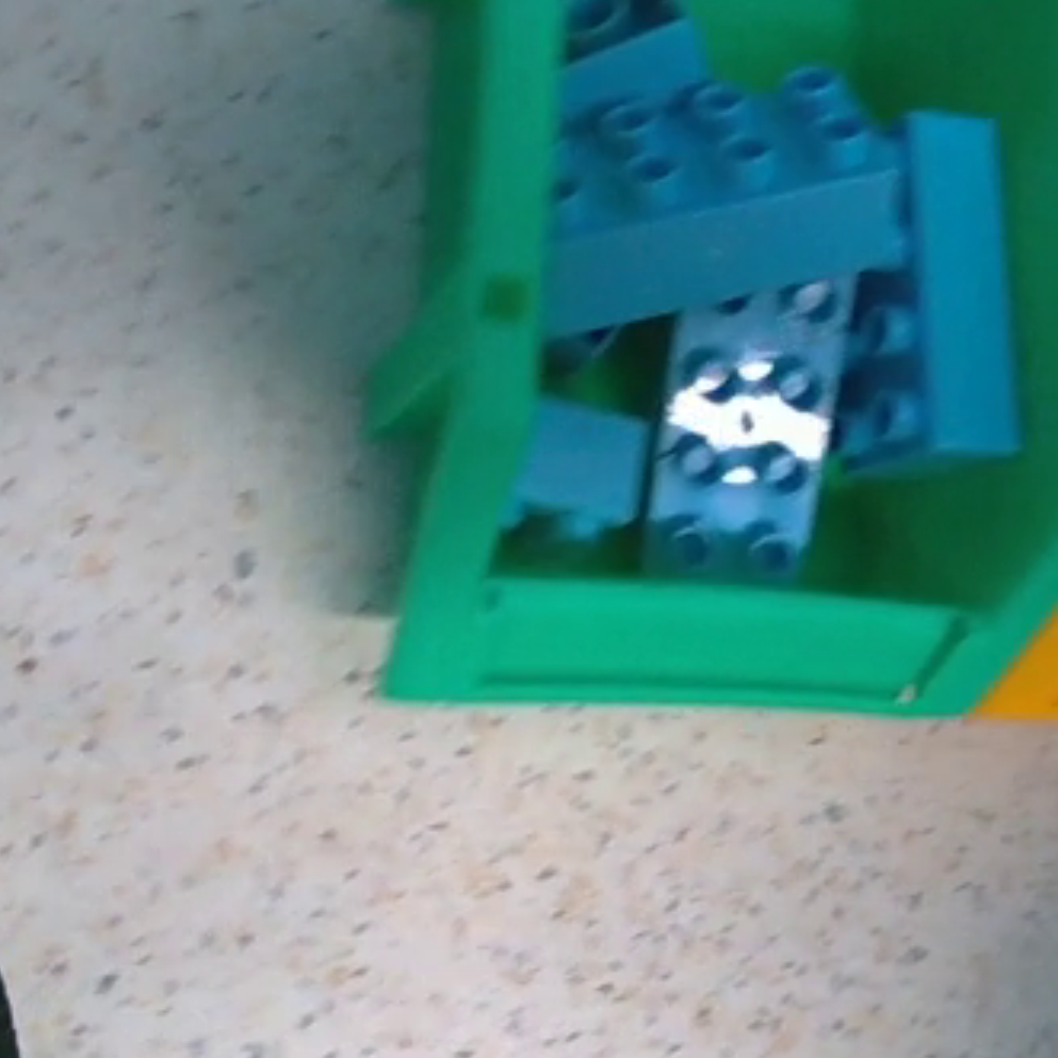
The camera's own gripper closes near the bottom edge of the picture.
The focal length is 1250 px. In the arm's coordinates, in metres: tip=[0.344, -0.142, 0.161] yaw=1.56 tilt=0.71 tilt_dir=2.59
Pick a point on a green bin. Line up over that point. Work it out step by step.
Green bin: at (688, 669)
Spot straight below the gripper: (285, 853)
Offset right in the image ~ 0.066 m
Offset up in the image ~ 0.034 m
Image right, in the arm's axes = (cos(yaw), sin(yaw)) = (cos(1.56), sin(1.56)) = (0.011, 1.000)
Image up, in the arm's axes = (-sin(yaw), cos(yaw)) = (-1.000, 0.011)
Move = offset right * image right + offset up * image up = 0.066 * (0.011, 1.000) + 0.034 * (-1.000, 0.011) = (-0.033, 0.066) m
Target = tip + move = (0.344, -0.142) + (-0.033, 0.066) = (0.311, -0.076) m
Length of the move = sqrt((-0.033)**2 + 0.066**2) = 0.074 m
Already lined up (within 0.02 m)? 0.074 >= 0.02, so no
